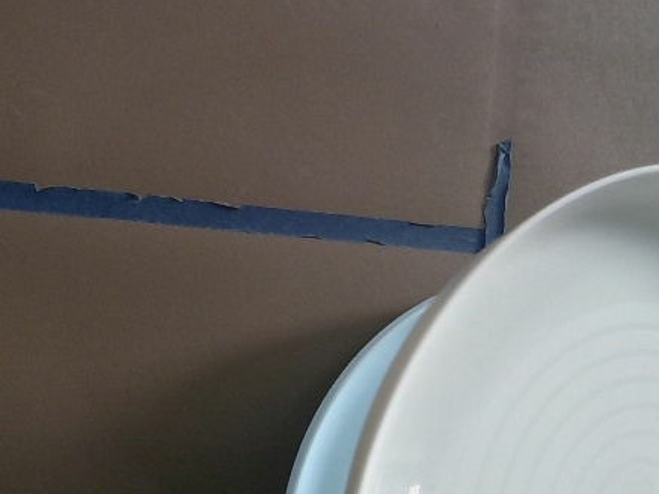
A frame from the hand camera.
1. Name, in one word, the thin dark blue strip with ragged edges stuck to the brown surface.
tape
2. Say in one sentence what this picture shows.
A white dish overlaps a light blue one at the lower right of a brown surface marked with torn dark blue tape.
3. Distance to the spot at [17, 289] exceeds distance to the white plate seen at [591, 405] by how much? A rough figure will do.
38 millimeters.
4. Camera-wise, the spot at [557, 277] or the spot at [52, 68], which is closer?
The spot at [557, 277].
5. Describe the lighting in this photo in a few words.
dim, with soft shadows
6. Could you check if the spot at [195, 466] is closer to the camera than 100 millimeters? Reply YES or NO.
NO.
